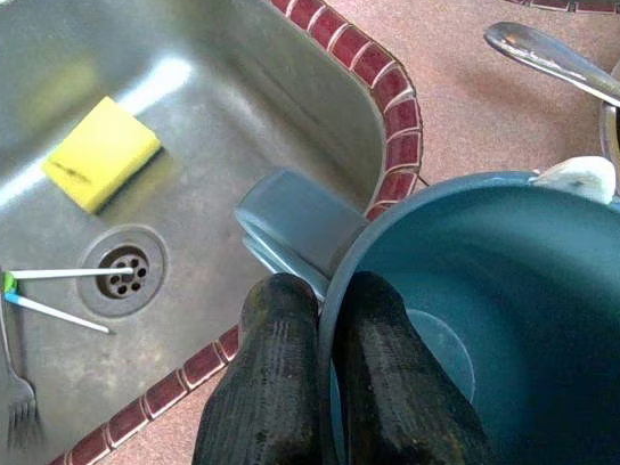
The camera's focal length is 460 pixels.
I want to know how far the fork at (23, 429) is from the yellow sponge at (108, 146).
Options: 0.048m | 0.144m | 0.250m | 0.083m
0.250m
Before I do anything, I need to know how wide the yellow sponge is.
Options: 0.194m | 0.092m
0.092m
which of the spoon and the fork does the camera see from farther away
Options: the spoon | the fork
the fork
